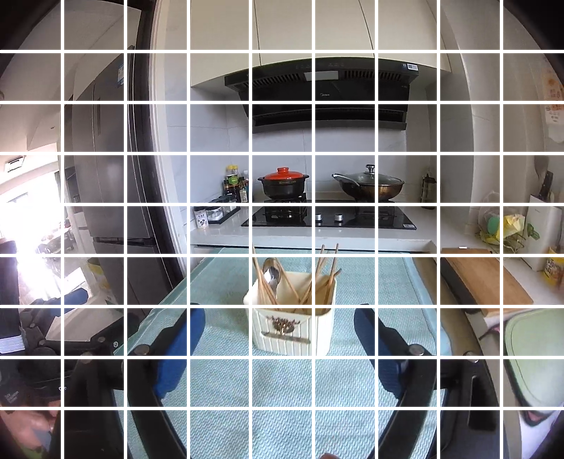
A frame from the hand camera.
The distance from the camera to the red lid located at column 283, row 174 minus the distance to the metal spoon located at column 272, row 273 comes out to 53.4 cm.
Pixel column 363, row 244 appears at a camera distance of 74.0 cm.
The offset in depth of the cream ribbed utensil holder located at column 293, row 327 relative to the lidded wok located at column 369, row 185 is -46.0 cm.
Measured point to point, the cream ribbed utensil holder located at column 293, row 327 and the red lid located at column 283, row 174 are 79.5 cm apart.
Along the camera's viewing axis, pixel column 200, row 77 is 78.6 cm out.
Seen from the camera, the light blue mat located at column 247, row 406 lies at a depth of 29.8 cm.
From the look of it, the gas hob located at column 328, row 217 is 95.2 cm from the camera.
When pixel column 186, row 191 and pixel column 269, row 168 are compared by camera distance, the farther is pixel column 269, row 168.
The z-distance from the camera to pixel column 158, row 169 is 75.8 cm.
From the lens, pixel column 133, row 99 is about 63.5 cm away.
